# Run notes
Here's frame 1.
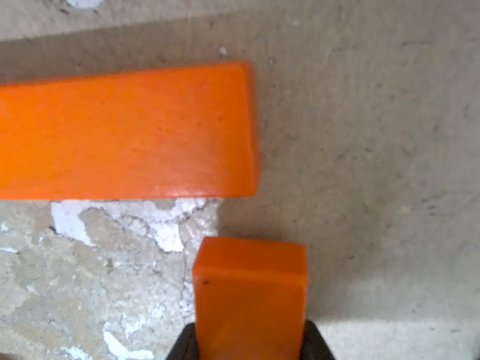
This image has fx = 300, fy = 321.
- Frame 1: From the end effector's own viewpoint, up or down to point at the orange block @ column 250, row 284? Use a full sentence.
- In the camera picture, the vertical way to aim at the orange block @ column 250, row 284 is up.
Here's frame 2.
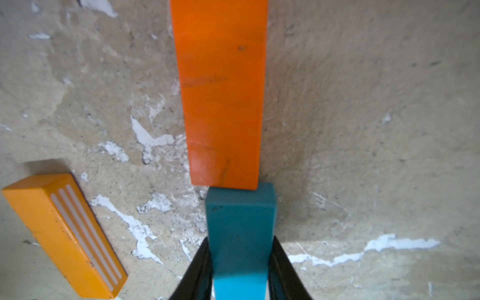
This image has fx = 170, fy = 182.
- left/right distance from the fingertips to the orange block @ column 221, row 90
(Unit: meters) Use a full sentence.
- To line the gripper up with the orange block @ column 221, row 90, it needs to move 0.006 m to the left.
